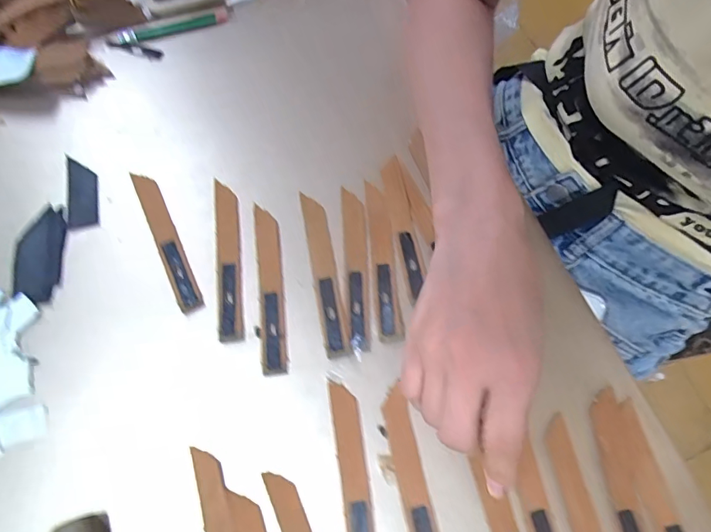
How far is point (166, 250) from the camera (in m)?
0.332
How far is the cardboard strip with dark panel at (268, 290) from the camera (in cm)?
32.3
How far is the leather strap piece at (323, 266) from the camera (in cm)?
32.6
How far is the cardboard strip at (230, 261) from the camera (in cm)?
33.1
